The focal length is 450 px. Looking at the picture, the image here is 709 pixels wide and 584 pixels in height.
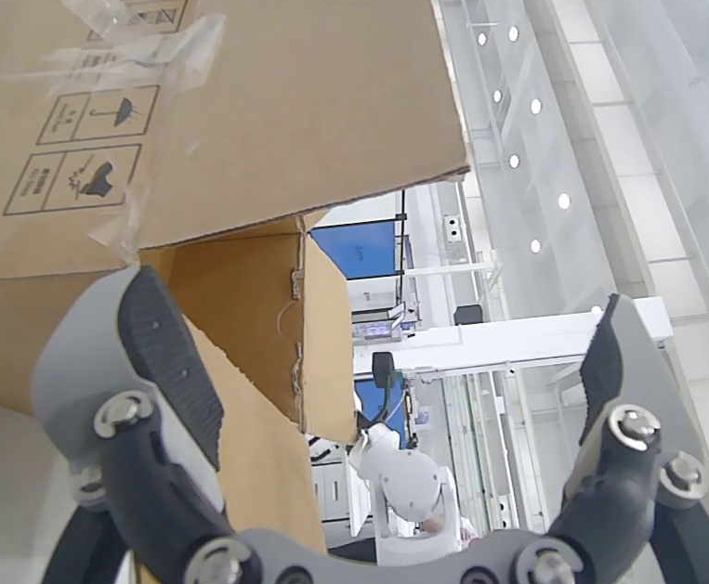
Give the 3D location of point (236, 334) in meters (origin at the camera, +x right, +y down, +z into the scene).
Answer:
(-0.123, 0.045, 0.478)

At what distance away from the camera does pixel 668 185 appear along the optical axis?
20.769 feet

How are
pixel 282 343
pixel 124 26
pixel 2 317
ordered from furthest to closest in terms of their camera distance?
pixel 282 343 → pixel 124 26 → pixel 2 317

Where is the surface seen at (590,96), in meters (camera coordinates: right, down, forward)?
(3.877, -3.236, 6.851)

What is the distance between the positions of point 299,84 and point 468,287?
849.1 centimetres

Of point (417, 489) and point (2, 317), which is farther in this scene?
point (417, 489)

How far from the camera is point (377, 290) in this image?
19.881ft

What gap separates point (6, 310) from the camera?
0.566 feet

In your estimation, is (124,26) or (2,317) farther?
(124,26)

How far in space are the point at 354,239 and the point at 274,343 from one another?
431.3 centimetres

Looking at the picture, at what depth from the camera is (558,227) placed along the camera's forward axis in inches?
298.41

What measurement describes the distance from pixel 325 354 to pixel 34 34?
0.37 m

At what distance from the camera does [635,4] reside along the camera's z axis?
6.47 metres

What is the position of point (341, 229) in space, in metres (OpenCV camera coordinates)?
(-0.123, -0.640, 4.554)

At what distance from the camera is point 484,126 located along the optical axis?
8875mm

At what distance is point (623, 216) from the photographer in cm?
661.3

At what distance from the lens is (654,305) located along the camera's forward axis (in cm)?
600.5

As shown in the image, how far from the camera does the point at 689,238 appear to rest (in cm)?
613.6

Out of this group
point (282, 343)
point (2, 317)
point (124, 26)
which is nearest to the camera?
point (2, 317)

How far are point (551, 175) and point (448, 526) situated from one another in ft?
27.11

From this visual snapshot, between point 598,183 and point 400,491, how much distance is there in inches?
315.63

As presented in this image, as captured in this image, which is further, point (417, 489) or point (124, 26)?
point (417, 489)

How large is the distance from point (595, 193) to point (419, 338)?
3.90 metres
